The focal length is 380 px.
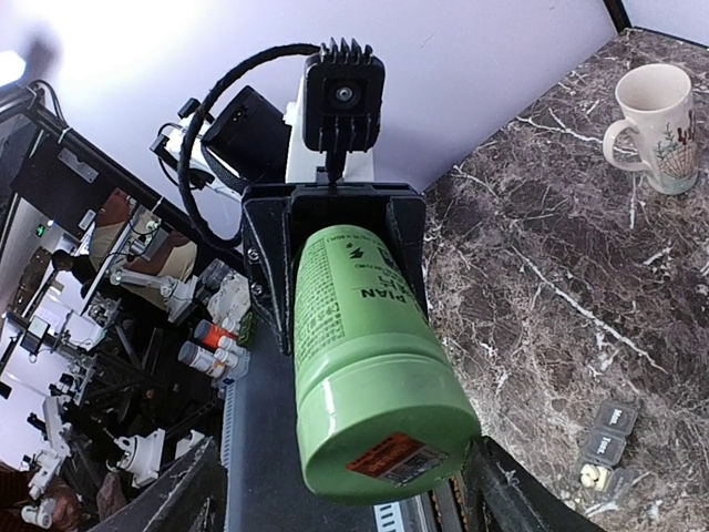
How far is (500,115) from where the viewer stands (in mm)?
689

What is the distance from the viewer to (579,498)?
10.37 inches

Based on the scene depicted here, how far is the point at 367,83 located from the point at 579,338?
1.180 ft

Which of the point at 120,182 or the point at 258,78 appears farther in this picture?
the point at 120,182

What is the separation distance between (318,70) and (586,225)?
1.400ft

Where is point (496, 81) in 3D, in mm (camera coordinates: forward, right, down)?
(647, 302, -365)

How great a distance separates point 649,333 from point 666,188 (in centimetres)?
18.6

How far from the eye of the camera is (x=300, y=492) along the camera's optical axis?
504 mm

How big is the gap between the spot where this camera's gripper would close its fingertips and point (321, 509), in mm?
467

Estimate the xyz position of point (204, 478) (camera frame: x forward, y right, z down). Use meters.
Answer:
(0.080, -0.035, 0.053)

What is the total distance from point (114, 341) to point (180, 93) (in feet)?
11.831

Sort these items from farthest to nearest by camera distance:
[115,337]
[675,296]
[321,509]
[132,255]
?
[115,337], [132,255], [321,509], [675,296]

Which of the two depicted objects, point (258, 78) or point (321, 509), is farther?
point (258, 78)

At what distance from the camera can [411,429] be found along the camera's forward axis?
84mm

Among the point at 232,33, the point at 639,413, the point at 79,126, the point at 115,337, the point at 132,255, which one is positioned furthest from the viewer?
the point at 115,337

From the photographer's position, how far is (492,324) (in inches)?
17.97

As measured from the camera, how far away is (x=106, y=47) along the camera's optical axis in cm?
51.8

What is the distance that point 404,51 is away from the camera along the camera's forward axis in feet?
1.983

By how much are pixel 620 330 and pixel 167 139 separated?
58.6cm

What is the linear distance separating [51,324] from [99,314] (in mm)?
599

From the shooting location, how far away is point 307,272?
0.149 meters

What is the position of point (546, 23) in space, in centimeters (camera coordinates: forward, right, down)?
(57.8, 40.6, -48.6)

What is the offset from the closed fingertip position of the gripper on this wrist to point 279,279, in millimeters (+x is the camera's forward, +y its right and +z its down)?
(68, -28, -46)

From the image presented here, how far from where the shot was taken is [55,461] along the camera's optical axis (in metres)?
0.579

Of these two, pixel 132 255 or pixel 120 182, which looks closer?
pixel 120 182

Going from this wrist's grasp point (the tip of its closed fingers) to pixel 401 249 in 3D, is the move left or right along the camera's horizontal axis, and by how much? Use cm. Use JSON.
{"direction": "right", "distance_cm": 2.7}

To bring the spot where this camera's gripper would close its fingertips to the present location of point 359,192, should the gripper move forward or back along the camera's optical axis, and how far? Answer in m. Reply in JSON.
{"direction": "forward", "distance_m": 0.107}
